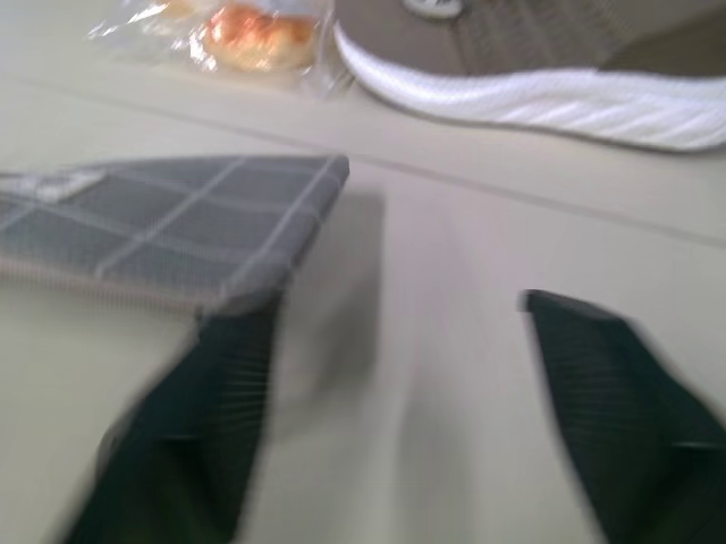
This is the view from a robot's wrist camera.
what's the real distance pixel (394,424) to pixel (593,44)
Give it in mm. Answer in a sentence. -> The Euclidean distance from pixel (394,424) to pixel (593,44) measures 246 millimetres.
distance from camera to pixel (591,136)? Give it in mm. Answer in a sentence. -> Seen from the camera, pixel (591,136) lies at a depth of 292 millimetres.
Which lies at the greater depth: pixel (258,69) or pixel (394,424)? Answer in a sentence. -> Out of pixel (258,69) and pixel (394,424), the one further from the camera is pixel (258,69).
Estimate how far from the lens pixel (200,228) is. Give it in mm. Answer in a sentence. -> Pixel (200,228) lies at roughly 146 millimetres from the camera.
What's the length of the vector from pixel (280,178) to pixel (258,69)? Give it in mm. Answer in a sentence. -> The Euclidean distance from pixel (280,178) to pixel (258,69) measures 213 millimetres.
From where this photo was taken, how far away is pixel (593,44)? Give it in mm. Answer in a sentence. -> Pixel (593,44) is at a depth of 258 millimetres.
